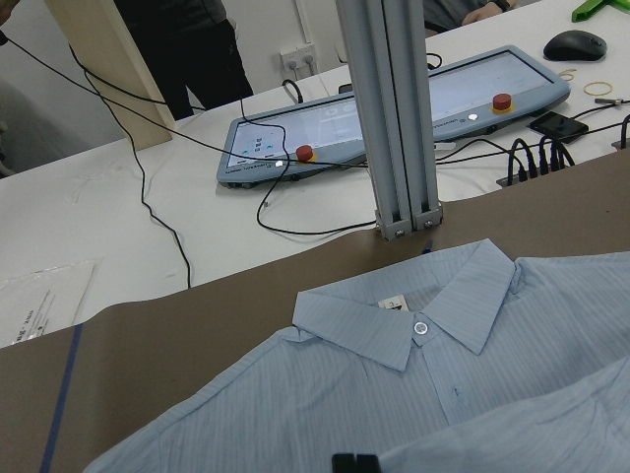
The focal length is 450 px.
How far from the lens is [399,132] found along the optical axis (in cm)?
41.5

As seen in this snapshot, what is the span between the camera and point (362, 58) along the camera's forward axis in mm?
363

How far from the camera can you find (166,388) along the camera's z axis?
43.6 centimetres

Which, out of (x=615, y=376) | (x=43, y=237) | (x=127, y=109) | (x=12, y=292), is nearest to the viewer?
(x=615, y=376)

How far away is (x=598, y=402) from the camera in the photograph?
33.4 cm

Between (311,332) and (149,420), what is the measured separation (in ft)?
0.551

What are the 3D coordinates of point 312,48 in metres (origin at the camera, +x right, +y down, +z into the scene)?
(-0.018, -0.915, 2.237)

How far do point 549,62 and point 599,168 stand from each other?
0.479m

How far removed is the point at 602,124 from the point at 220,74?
3.356 ft

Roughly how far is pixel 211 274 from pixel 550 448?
505 millimetres

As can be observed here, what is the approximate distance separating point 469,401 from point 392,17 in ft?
0.996

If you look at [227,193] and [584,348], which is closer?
[584,348]

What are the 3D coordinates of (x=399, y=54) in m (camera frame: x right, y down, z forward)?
(0.067, -0.145, 0.365)

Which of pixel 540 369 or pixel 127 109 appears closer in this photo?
pixel 540 369

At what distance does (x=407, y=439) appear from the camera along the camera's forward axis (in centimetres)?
34.9

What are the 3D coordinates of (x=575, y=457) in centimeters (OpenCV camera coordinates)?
(17.7, 15.2, 31.0)

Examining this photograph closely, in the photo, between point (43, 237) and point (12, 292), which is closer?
point (12, 292)

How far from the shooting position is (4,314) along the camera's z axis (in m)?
0.738

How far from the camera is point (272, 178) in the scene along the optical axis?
2.623 feet

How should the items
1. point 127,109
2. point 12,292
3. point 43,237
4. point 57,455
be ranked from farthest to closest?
point 127,109 → point 43,237 → point 12,292 → point 57,455

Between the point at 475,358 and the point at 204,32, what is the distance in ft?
3.854

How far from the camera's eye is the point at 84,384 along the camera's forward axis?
46.3 cm

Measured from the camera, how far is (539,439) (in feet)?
1.054
